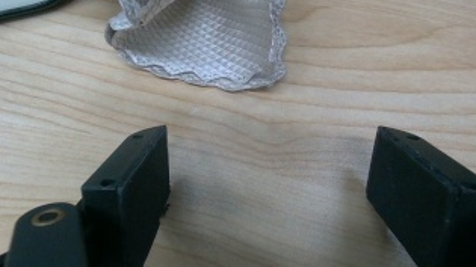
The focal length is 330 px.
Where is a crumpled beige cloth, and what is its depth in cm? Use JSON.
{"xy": [209, 18], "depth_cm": 12.8}
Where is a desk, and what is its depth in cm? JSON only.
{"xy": [401, 46], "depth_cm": 13.7}
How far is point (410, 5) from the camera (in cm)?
14.9
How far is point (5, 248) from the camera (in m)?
0.099
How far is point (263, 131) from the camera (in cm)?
11.7
